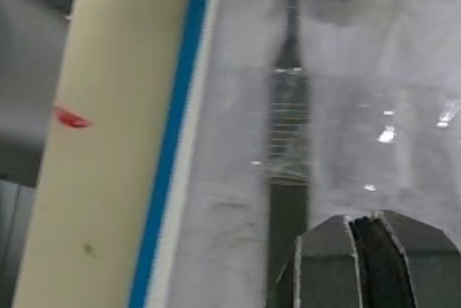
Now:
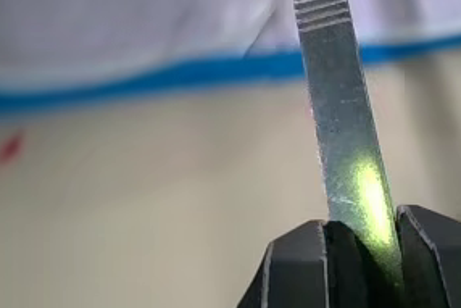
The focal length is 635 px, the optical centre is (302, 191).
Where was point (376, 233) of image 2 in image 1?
moved
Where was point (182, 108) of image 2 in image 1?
out of view
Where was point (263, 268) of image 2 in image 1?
on the gripper
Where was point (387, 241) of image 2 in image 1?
moved
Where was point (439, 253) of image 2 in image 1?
on the gripper
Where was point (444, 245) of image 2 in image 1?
on the gripper
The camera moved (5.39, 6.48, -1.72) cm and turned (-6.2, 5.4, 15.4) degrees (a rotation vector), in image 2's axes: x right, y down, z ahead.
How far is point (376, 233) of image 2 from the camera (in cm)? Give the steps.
In image 1: it moved, so can't triangulate
Estimated depth ≈ 9.3 cm
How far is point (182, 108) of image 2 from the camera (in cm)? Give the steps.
In image 1: out of view, so can't triangulate
Estimated depth ≈ 16.7 cm
